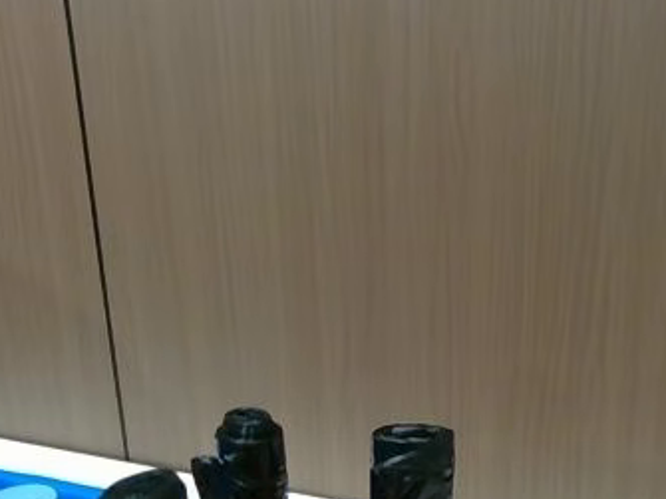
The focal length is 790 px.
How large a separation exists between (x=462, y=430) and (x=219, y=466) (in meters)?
0.23

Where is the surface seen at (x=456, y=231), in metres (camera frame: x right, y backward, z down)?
(0.092, -0.579, -0.013)

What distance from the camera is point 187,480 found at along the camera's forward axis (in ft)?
2.37

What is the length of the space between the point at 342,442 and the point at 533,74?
0.34 m

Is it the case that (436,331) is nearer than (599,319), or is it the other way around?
(599,319)

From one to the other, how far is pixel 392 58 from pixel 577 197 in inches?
6.49

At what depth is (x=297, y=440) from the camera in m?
0.68

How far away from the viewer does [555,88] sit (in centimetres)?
52.7

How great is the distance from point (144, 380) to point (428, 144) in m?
0.35

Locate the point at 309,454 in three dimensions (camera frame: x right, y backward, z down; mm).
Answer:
(-20, -677, 179)

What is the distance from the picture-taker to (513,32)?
0.53 m

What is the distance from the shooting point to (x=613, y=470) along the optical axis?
1.840 ft

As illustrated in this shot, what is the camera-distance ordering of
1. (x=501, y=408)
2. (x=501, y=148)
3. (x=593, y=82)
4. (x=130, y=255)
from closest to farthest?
(x=593, y=82)
(x=501, y=148)
(x=501, y=408)
(x=130, y=255)

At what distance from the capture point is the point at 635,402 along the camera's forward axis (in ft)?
1.78

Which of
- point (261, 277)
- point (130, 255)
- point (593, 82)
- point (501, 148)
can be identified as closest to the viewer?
point (593, 82)

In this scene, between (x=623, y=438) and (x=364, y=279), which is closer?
(x=623, y=438)

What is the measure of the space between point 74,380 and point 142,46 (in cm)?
31.8

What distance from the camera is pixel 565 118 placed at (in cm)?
52.8

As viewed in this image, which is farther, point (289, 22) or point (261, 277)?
point (261, 277)

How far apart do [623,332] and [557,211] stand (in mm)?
99

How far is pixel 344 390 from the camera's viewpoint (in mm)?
648

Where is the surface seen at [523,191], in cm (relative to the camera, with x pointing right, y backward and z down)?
(13.6, -55.1, -4.1)

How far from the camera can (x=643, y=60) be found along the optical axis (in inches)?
19.64
